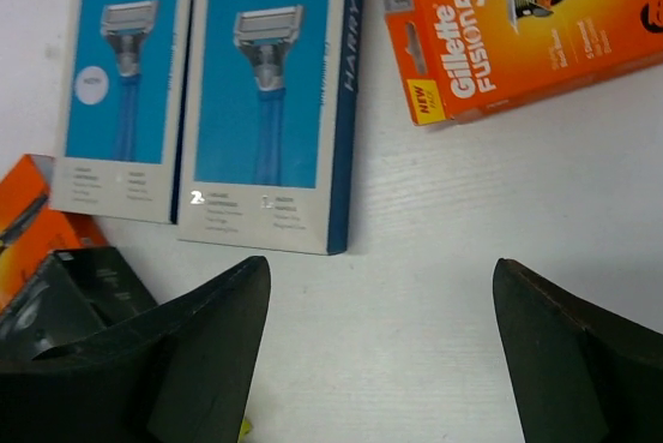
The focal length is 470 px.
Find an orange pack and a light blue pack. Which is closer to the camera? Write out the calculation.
Orange pack: at (549, 5), depth: about 26.5 cm
Light blue pack: at (276, 29), depth: about 30.4 cm
Comparison: 26.5 < 30.4
Closer: orange pack
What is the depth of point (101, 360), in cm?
6.9
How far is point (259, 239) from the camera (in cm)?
30.3
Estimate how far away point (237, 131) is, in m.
0.310
